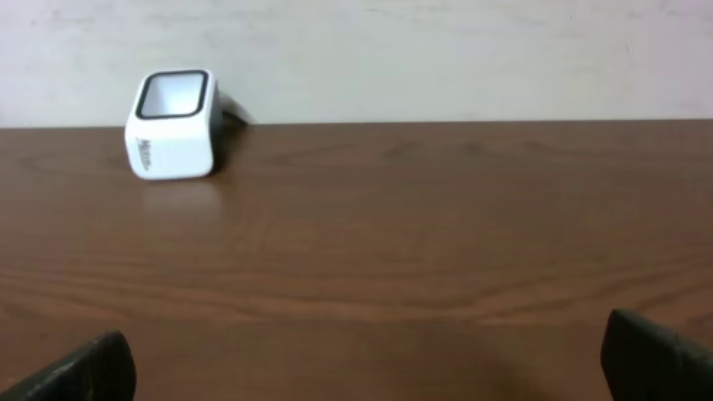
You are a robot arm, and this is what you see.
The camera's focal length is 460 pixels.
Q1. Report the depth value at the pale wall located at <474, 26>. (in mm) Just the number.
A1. 521

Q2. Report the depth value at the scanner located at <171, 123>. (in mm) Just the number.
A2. 454

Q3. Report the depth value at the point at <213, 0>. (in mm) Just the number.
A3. 522

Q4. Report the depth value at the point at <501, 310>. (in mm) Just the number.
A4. 311

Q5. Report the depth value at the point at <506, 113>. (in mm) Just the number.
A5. 574

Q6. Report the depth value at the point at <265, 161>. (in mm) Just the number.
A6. 511

